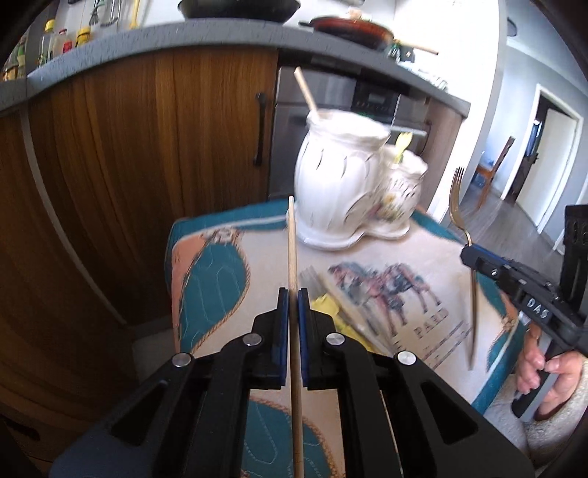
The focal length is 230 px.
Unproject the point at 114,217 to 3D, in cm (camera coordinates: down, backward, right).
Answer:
(-4.5, -33.7, -33.9)

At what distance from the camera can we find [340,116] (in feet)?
0.742

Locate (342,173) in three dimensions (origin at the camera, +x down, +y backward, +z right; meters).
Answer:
(-0.062, -0.198, 0.047)

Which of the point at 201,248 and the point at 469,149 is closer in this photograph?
the point at 201,248

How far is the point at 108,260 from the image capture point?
14.72 inches

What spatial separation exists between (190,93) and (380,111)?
0.483 meters

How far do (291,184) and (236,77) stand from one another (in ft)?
0.927

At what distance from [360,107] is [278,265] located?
46.5 cm

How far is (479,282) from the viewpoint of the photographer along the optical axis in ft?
0.845

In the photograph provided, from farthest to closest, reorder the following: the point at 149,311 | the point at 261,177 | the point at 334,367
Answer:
1. the point at 149,311
2. the point at 261,177
3. the point at 334,367

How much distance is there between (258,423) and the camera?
5.05 inches

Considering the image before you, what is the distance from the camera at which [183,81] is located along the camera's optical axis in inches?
10.39

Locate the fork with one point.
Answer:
(454, 199)

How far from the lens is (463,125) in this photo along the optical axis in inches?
30.50

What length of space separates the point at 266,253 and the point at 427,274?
21.7 centimetres

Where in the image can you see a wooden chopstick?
(292,242)

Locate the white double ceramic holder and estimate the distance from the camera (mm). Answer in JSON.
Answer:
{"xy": [341, 183], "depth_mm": 203}

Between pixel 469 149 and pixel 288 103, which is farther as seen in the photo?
pixel 469 149

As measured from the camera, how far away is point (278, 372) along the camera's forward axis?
66 millimetres

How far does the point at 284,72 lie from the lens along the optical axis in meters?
0.338
